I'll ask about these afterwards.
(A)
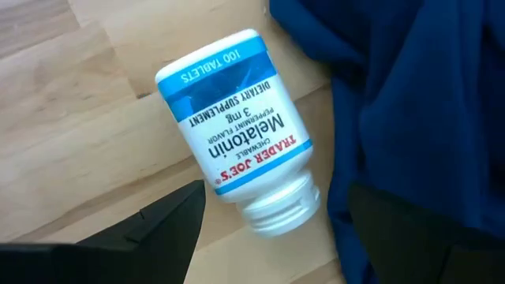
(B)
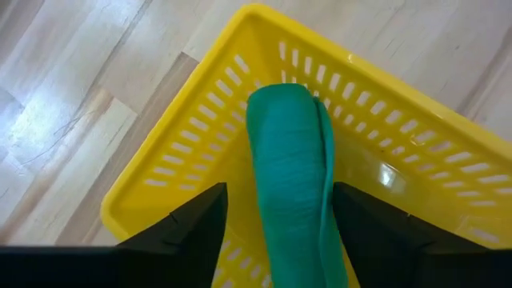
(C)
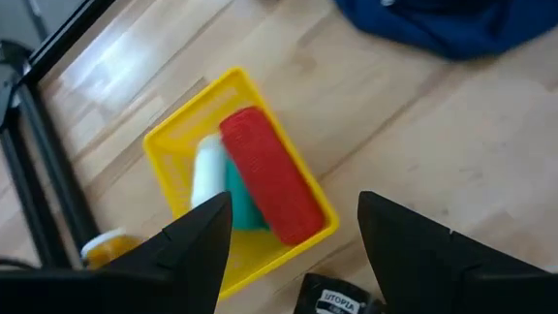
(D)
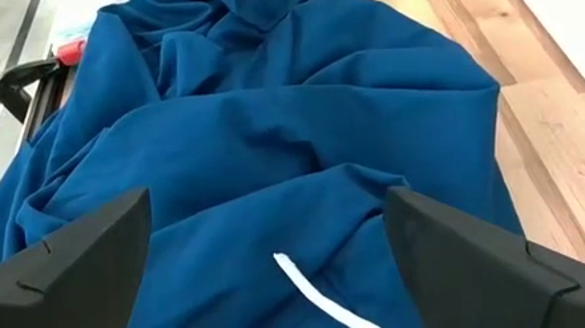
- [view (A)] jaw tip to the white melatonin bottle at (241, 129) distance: 3 cm
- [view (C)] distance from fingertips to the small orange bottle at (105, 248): 27 cm
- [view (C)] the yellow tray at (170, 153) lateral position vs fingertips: 10 cm left
